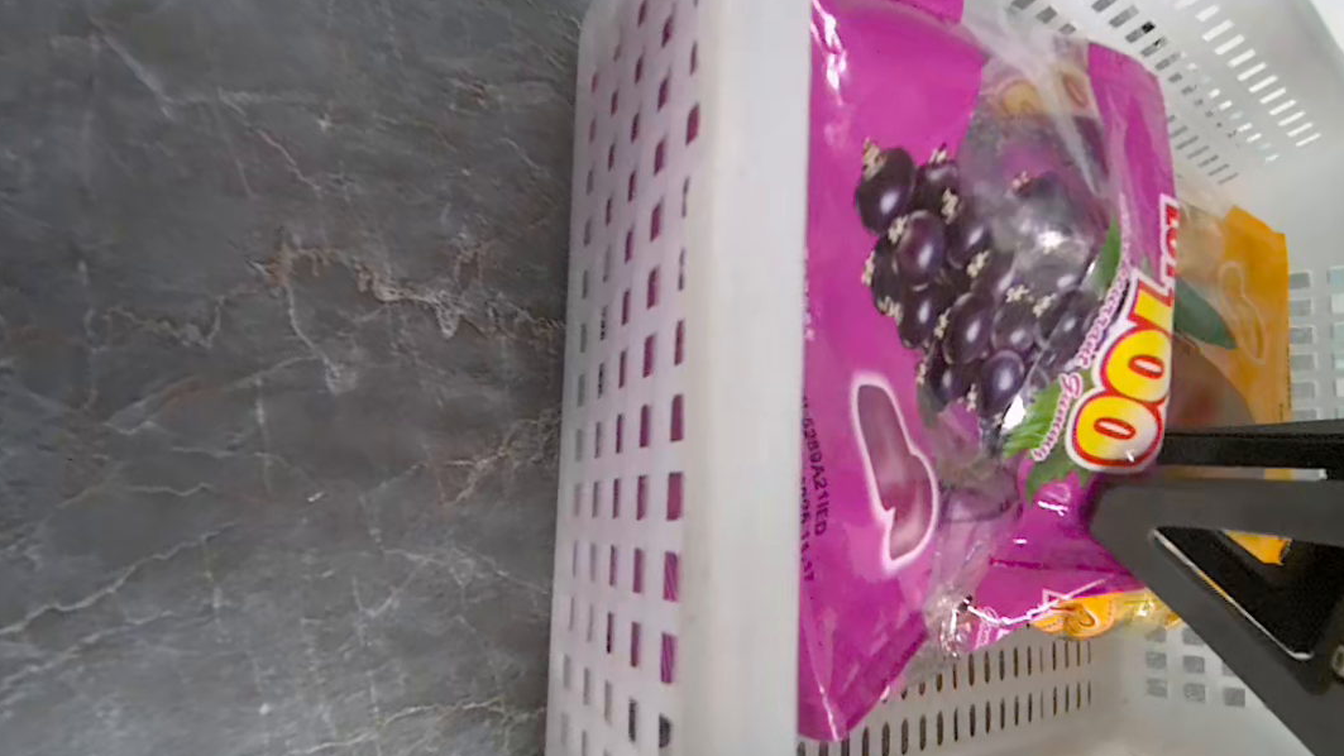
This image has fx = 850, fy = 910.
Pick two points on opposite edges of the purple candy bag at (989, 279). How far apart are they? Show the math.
Physical size ≈ 14.3 cm
Edges: (983, 645), (995, 4)
Size in the image = √((995 - 983)² + (645 - 4)²) = 641 px
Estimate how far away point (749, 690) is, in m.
0.087
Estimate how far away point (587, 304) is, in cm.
18.1
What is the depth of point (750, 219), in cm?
9.1
